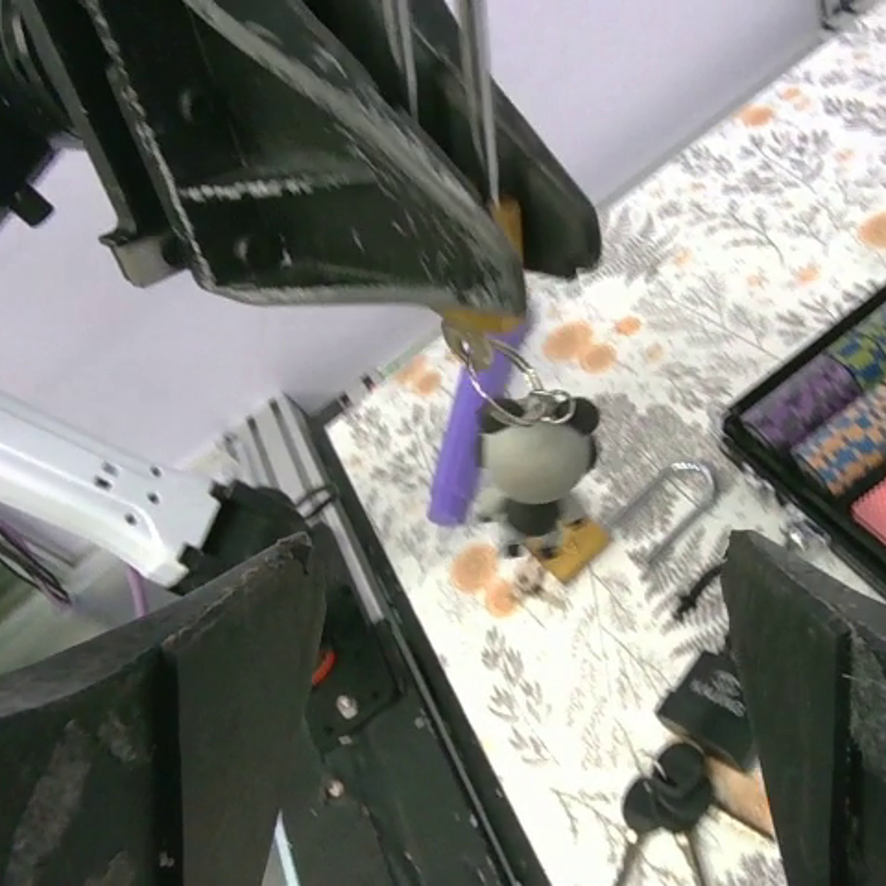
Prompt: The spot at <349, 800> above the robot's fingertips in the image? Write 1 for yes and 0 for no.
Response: 0.

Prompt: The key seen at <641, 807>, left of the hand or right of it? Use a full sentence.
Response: The lateral correction needed for the key seen at <641, 807> is to the right.

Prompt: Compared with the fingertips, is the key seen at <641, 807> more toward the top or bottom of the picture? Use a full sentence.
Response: The key seen at <641, 807> is nearer the bottom of the picture than the fingertips.

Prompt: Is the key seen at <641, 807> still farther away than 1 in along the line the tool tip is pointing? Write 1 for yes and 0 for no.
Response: 1

